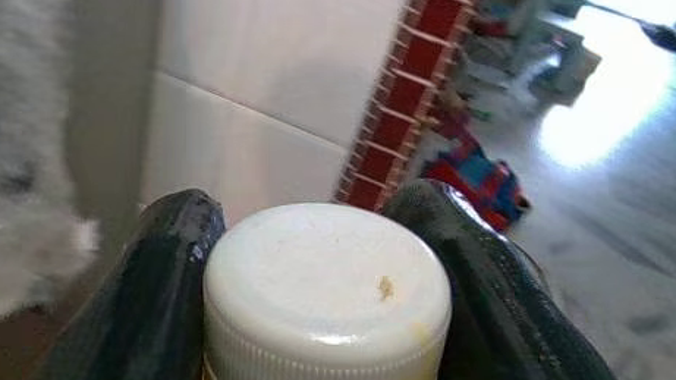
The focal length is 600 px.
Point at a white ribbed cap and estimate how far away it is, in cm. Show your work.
Pixel: (326, 298)
Opposite edges: (207, 324), (447, 324)
Span in pixels = 447 - 207 = 240 px
Real span ≈ 2.6 cm
Depth = focal length · real span / span in pixels = 600 · 2.6 / 240 = 6.5 cm
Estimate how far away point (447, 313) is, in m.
0.066
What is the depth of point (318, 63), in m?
0.732
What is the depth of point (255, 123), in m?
0.801
